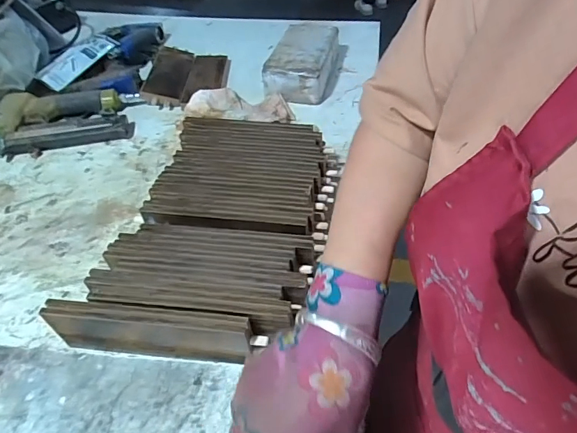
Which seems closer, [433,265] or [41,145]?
[433,265]

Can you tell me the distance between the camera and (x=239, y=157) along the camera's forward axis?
1.727 ft

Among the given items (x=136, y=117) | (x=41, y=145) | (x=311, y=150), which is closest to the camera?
(x=311, y=150)

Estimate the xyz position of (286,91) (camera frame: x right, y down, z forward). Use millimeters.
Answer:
(-2, -217, 702)

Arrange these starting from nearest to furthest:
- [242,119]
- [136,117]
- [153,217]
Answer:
[153,217]
[242,119]
[136,117]

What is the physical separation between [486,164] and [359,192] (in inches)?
4.34

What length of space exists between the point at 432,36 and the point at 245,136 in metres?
0.33

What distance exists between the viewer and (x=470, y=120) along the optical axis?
0.733ft

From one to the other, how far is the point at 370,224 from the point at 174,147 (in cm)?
46.0

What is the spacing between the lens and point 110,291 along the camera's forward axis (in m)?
0.40

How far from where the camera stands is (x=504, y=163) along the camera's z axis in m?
0.20

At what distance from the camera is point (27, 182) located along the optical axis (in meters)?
0.63

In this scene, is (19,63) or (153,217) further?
(19,63)

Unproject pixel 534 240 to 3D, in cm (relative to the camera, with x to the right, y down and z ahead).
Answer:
(11.9, 1.1, 19.0)

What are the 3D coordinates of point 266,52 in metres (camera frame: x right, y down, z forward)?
(-0.047, -0.366, 0.900)

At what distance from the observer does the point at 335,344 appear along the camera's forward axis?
0.27 m

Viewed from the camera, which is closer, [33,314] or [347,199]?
[347,199]

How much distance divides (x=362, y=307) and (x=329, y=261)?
0.138 feet

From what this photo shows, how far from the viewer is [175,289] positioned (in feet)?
1.29

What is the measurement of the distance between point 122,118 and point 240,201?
14.65 inches

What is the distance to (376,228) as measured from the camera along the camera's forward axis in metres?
0.29

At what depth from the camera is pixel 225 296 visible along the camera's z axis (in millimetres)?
383

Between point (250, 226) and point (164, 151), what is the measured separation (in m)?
0.29
